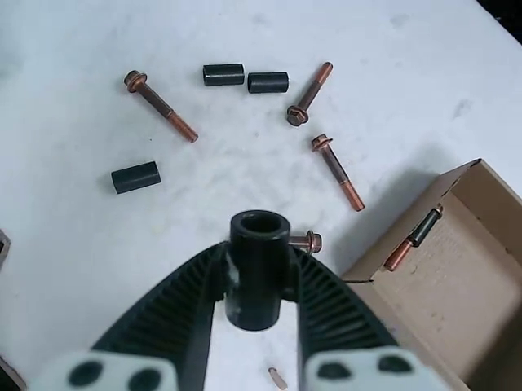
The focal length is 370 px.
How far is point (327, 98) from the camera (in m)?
0.337
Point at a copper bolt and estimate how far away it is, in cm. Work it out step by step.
Location: (134, 81)
Opposite edges: (128, 73), (195, 140)
Size in pixels = sqrt((195 - 128)^2 + (140 - 73)^2) = 95 px
Actual size ≈ 7.3 cm
Distance from the camera = focal length * actual size / size in pixels = 370 * 7.3 / 95 = 28.4 cm
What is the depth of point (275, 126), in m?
0.322
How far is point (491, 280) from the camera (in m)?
0.327
